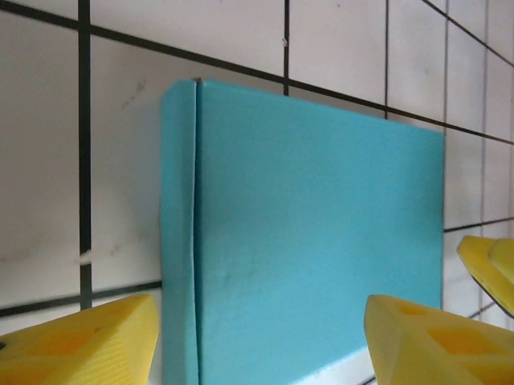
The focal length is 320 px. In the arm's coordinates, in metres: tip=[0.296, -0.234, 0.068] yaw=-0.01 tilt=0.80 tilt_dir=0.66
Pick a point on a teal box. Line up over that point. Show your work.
Teal box: pixel (302, 206)
Where the gripper would land: (208, 286)
Error right in the image: about 0.049 m
Error up in the image: about 0.028 m
Image right, in the arm's axes = (cos(yaw), sin(yaw)) = (cos(-0.01), sin(-0.01)) = (1.000, -0.010)
Image up, in the arm's axes = (-sin(yaw), cos(yaw)) = (0.010, 1.000)
Move = error right * image right + error up * image up = 0.049 * (1.000, -0.010) + 0.028 * (0.010, 1.000) = (0.049, 0.028) m
New position = tip + move = (0.296, -0.234) + (0.049, 0.028) = (0.345, -0.206) m
Distance to move = sqrt(0.049^2 + 0.028^2) = 0.056 m
Already lined up (within 0.02 m)? 0.056 >= 0.02, so no
